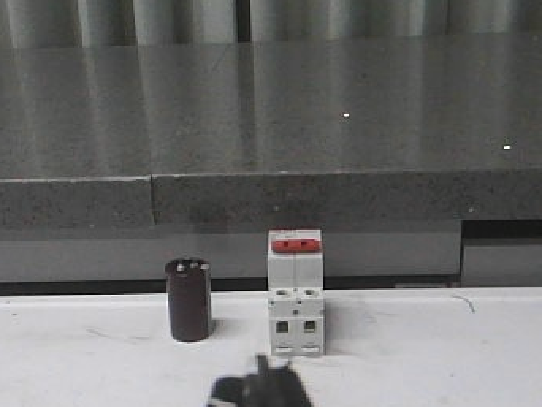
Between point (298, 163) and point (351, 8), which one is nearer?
point (298, 163)

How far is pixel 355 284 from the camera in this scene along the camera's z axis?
60.7cm

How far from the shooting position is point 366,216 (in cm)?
57.6

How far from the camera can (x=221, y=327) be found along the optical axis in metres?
0.551

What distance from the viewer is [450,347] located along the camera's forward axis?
1.692ft

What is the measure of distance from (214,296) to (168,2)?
0.714 meters

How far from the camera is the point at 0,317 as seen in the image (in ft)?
1.882

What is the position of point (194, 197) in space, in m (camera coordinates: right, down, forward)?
(-0.057, -0.005, 0.574)

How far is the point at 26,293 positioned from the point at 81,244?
0.066 m

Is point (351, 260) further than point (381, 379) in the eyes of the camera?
Yes

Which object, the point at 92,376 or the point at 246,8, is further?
the point at 246,8

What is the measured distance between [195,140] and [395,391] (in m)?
0.289

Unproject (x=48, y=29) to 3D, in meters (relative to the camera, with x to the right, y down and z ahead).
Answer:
(-0.346, -0.270, 1.210)

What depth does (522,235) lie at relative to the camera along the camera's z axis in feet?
1.930

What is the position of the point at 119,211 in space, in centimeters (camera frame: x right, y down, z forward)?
(-11.3, 0.6, 57.7)

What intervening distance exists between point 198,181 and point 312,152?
0.326 ft

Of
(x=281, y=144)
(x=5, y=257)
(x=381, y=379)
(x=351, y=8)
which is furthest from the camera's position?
(x=351, y=8)

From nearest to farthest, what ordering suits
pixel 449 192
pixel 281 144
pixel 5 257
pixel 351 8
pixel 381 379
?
pixel 381 379
pixel 449 192
pixel 5 257
pixel 281 144
pixel 351 8

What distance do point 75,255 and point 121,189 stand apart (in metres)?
0.072

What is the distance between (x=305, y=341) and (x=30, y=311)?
0.218 metres

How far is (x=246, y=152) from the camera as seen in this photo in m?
0.620

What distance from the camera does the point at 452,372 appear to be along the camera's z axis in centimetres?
48.8

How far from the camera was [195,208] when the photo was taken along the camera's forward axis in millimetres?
577
